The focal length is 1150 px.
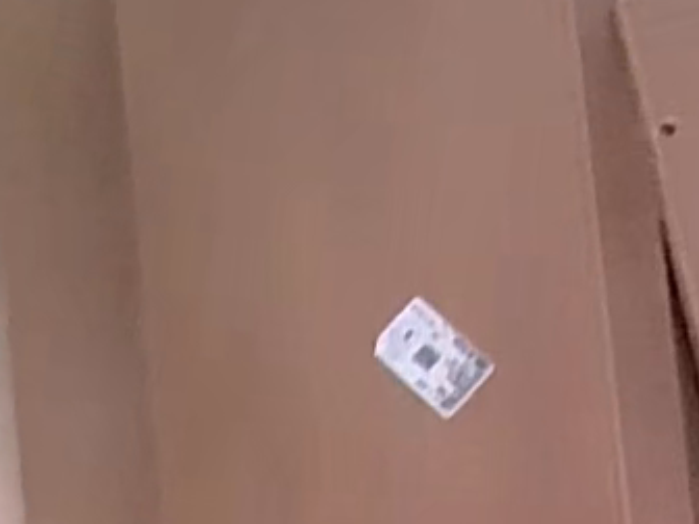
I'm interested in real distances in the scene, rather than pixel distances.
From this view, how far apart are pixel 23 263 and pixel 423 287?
235mm

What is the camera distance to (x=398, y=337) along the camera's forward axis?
0.654m

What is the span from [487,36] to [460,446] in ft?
0.765

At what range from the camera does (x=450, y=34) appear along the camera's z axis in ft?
2.242

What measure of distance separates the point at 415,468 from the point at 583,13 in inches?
10.88

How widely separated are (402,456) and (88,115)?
269mm

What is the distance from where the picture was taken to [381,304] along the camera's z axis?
661 millimetres

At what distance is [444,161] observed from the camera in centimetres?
67.8

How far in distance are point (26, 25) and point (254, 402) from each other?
27.1cm

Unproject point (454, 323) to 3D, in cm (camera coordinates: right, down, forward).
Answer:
(5.9, 3.5, 66.0)

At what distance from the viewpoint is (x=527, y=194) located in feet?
2.209

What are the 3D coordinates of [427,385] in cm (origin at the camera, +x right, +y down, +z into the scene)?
(4.4, 7.0, 65.1)

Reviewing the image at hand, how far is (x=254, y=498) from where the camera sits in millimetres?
634

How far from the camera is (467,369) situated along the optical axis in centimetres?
65.4

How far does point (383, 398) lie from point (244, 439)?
0.269 feet

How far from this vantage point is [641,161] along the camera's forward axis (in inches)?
26.74

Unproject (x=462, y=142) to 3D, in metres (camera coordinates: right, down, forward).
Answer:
(0.064, -0.067, 0.679)

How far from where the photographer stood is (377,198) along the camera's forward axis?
67.1 cm
